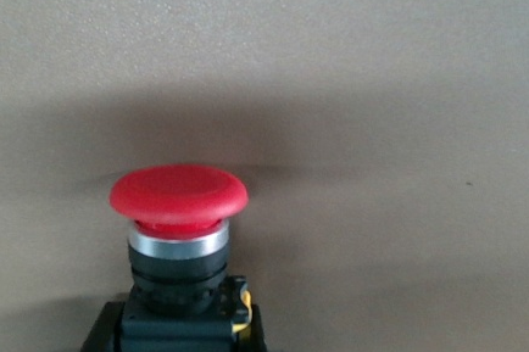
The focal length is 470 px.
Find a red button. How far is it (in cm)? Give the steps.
Position in the image: (178, 201)
Edges: (110, 201), (246, 201)
Size in pixels = 246 − 110 = 136 px
Physical size ≈ 3.9 cm
Depth = focal length × physical size / size in pixels = 470 × 3.9 / 136 = 13.5 cm
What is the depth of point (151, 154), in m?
0.152
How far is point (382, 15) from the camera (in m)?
0.141
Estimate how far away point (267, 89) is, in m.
0.147
